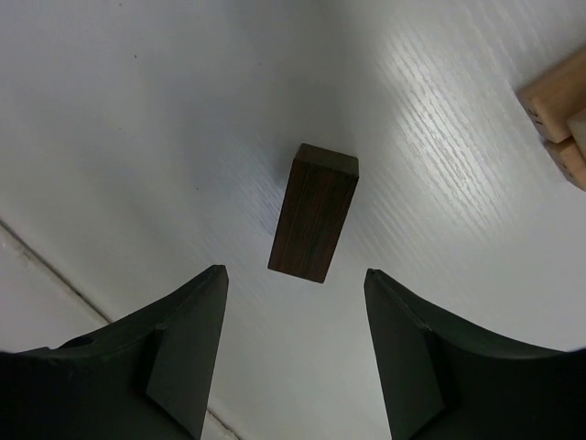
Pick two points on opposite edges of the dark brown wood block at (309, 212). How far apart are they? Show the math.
Actual size ≈ 2.8 cm
Endpoints: (283, 204), (343, 222)
Size in pixels = sqrt((343 - 283)^2 + (222 - 204)^2) = 63 px
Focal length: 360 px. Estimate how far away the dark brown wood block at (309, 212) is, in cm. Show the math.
Distance from the camera = focal length * actual size / size in pixels = 360 * 2.8 / 63 = 16.0 cm
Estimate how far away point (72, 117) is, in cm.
18.8
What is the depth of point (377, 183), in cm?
18.3
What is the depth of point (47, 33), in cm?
17.1
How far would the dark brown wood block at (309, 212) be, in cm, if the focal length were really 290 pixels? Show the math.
Distance from the camera = focal length * actual size / size in pixels = 290 * 2.8 / 63 = 12.9 cm
